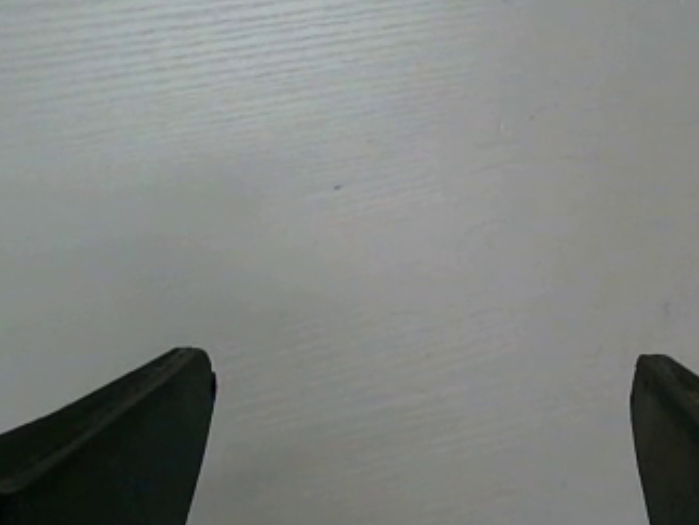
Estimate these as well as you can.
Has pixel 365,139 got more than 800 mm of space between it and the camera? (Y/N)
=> N
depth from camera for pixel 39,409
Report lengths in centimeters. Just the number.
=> 36.1
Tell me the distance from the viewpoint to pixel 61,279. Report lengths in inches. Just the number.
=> 14.2
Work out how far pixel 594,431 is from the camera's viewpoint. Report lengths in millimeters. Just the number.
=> 399
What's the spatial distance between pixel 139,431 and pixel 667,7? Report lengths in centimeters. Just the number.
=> 36.3
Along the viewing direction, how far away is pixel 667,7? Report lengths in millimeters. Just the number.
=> 397
